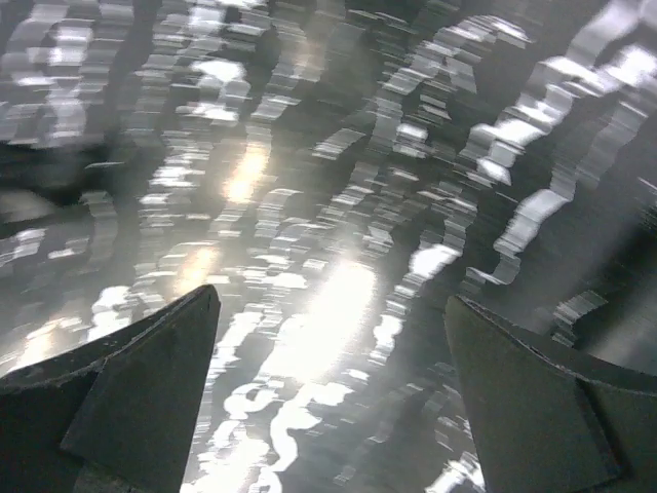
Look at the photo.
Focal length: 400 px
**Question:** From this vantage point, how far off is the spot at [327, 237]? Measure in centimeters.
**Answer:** 27.9 cm.

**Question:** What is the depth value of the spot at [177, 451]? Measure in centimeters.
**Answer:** 11.2 cm.

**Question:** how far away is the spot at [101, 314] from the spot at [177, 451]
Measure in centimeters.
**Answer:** 25.4 cm.

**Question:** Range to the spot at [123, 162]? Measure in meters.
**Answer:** 0.296 m.

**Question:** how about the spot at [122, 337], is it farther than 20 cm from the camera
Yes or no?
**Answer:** No.

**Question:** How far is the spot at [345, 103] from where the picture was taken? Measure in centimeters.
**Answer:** 26.2 cm.

